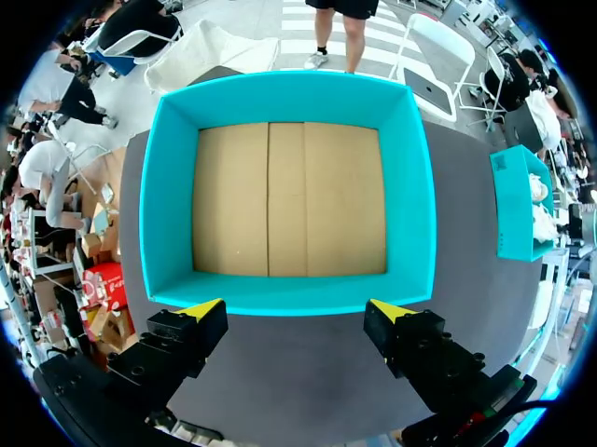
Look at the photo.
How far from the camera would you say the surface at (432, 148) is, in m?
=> 0.340 metres
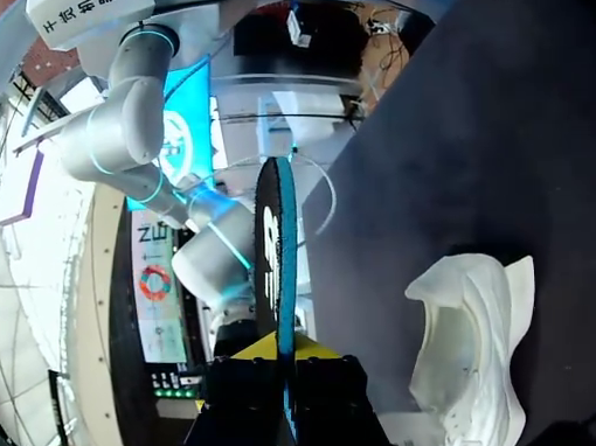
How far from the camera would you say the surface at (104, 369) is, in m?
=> 3.546 metres
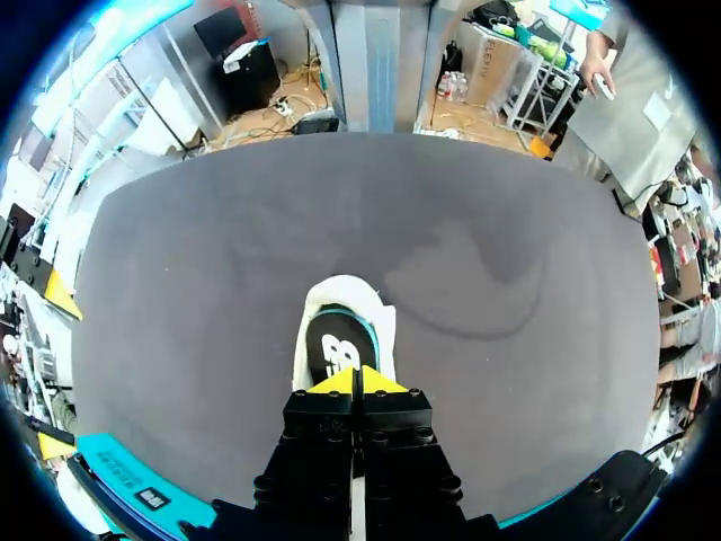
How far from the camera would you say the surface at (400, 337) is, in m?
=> 0.260 metres
